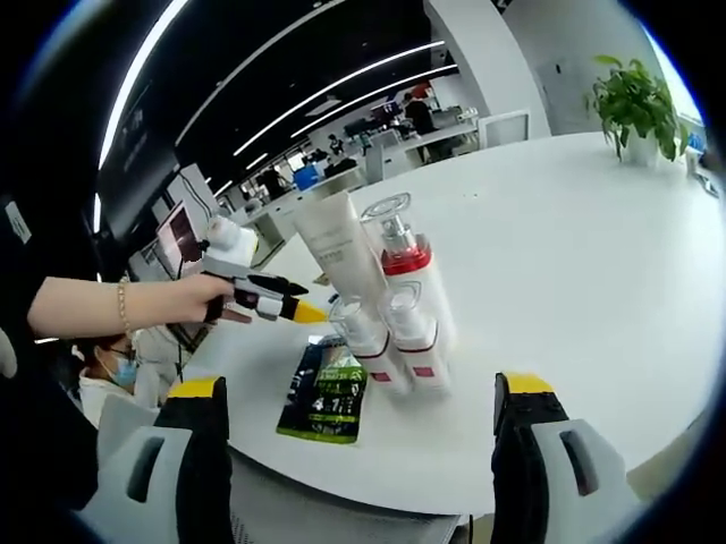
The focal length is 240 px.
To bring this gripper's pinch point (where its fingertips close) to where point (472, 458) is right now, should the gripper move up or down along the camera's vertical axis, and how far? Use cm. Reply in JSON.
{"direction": "down", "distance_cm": 9.2}

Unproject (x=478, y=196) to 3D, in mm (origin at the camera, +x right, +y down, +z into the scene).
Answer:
(291, -188, 518)

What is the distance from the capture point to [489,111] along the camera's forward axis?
1875 millimetres

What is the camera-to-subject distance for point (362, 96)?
447.2 centimetres

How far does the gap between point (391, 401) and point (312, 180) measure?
2.953m

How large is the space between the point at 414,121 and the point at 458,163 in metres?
3.471

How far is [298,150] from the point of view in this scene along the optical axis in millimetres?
5201

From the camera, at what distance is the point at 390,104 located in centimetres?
423.1

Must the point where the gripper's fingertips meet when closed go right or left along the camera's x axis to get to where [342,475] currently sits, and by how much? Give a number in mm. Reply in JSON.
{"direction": "left", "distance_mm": 28}

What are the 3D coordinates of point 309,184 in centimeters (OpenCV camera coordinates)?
(-63.4, -111.5, 282.3)

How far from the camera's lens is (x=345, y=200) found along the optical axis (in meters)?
0.173

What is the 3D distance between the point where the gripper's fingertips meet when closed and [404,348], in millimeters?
39

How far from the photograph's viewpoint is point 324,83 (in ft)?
11.845

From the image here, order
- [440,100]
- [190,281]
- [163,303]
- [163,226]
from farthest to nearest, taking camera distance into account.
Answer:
1. [440,100]
2. [163,226]
3. [190,281]
4. [163,303]

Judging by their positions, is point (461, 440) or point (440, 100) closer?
point (461, 440)

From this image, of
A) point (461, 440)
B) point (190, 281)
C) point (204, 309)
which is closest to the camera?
point (461, 440)

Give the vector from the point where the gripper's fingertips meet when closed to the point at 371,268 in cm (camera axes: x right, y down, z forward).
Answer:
(-0.2, -5.9, 6.8)

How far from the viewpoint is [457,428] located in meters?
0.161

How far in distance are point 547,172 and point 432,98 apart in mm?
5629

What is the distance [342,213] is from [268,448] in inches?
10.77

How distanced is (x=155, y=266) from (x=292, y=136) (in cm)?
426.0

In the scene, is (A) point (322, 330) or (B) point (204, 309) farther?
(A) point (322, 330)

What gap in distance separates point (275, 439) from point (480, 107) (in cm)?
321.4

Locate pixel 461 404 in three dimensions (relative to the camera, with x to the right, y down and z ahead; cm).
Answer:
(9.2, 11.9, 18.0)

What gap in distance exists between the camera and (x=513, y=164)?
60.1 centimetres

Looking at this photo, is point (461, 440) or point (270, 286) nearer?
point (461, 440)

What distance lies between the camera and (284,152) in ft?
16.774
